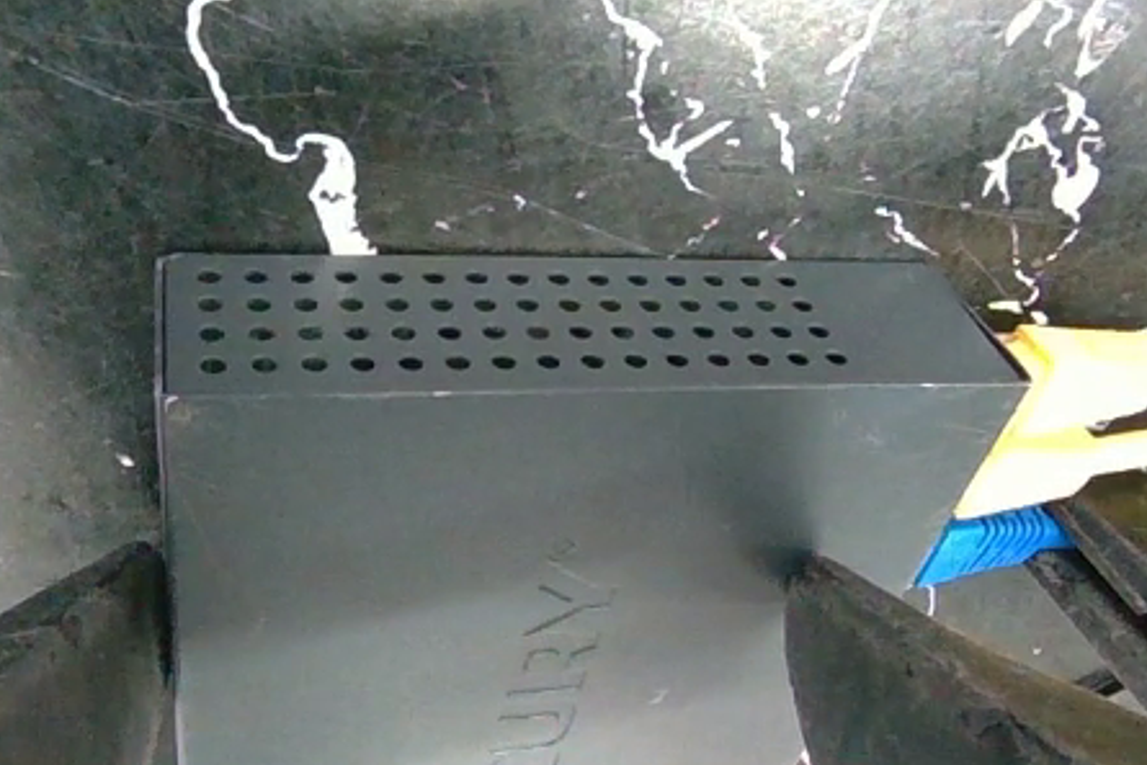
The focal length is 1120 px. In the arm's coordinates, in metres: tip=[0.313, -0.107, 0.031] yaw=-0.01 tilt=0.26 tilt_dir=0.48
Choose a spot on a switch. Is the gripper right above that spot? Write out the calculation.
Switch: at (509, 475)
Where the gripper would land: (480, 565)
Offset right in the picture ≈ 0.001 m
Offset up in the picture ≈ 0.028 m
Picture right, in the arm's axes = (cos(yaw), sin(yaw)) = (cos(-0.01), sin(-0.01)) = (1.000, -0.010)
Picture up, in the arm's axes = (-sin(yaw), cos(yaw)) = (0.010, 1.000)
Move = offset right × picture right + offset up × picture up = 0.001 × (1.000, -0.010) + 0.028 × (0.010, 1.000) = (0.001, 0.028) m
Goal = tip + move = (0.313, -0.107) + (0.001, 0.028) = (0.314, -0.079) m
Length of the move = √(0.001² + 0.028²) = 0.028 m
Lined up (within 0.02 m)? 0.028 ≥ 0.02, so no
